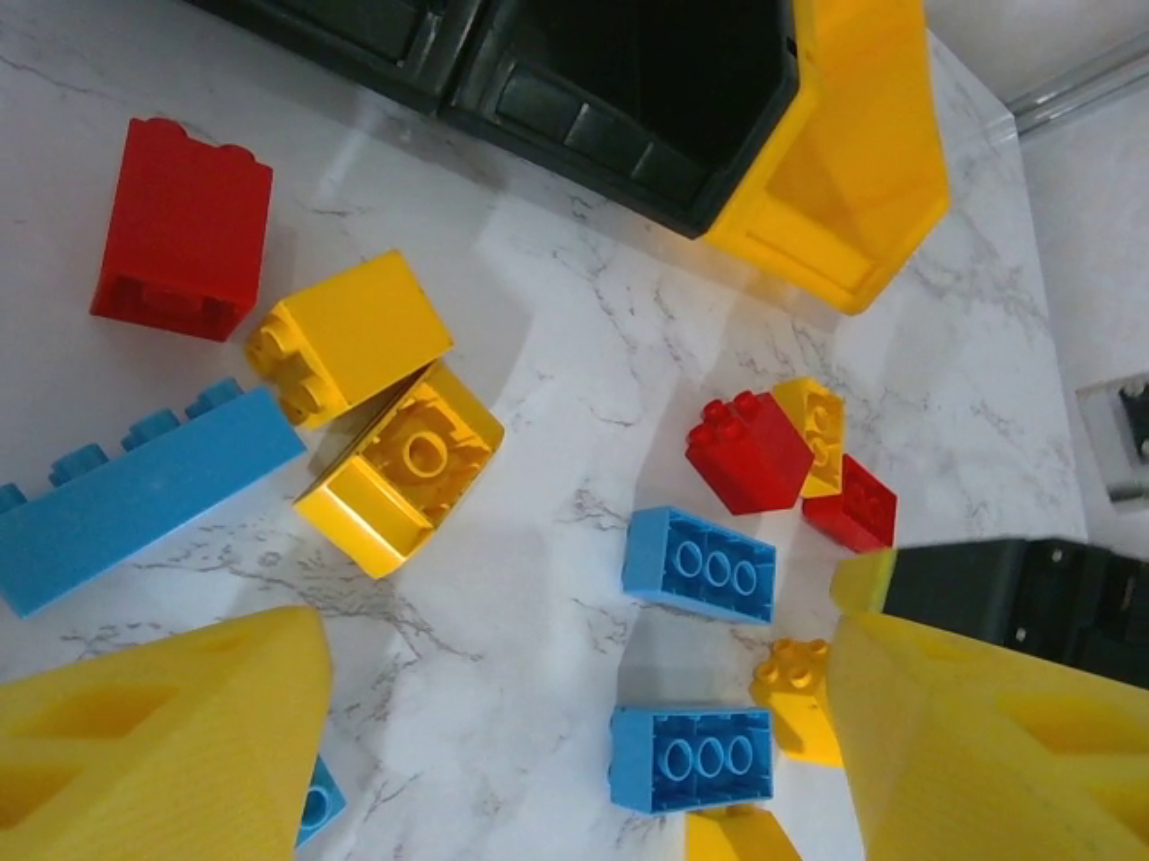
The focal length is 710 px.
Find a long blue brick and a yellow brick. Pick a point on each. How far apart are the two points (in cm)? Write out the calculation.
Long blue brick: pixel (114, 506), depth: about 14.2 cm
Yellow brick: pixel (361, 330), depth: about 18.4 cm
Offset across the image: about 5.7 cm
Depth offset = 18.4 - 14.2 = 4.2 cm
Total distance = sqrt(offset across the image^2 + depth offset^2) = sqrt(5.7^2 + 4.2^2) = 7.1 cm
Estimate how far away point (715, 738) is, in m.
0.25
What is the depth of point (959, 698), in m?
0.07
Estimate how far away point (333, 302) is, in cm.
18.1
